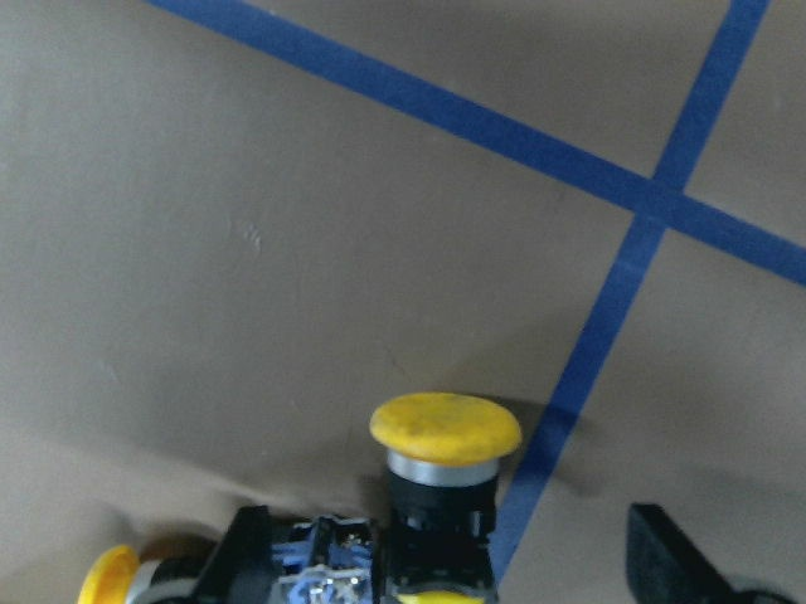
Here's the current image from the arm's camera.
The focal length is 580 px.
The yellow button near (443, 428) appears at a camera distance of 139 millimeters.
